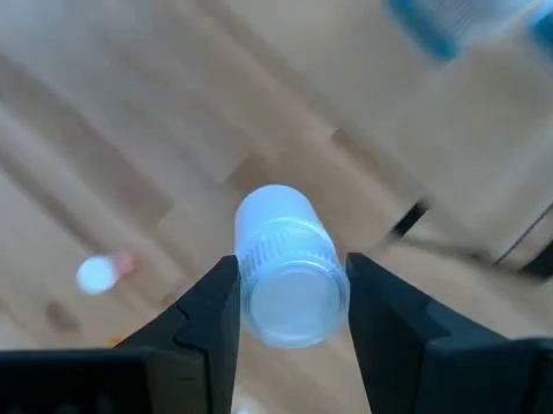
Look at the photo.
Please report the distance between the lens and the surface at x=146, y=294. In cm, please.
33.4
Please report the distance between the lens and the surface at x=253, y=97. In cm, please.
33.5
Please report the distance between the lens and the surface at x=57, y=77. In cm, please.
32.8
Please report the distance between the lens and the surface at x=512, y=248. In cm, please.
19.6
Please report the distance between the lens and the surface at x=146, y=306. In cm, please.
33.4
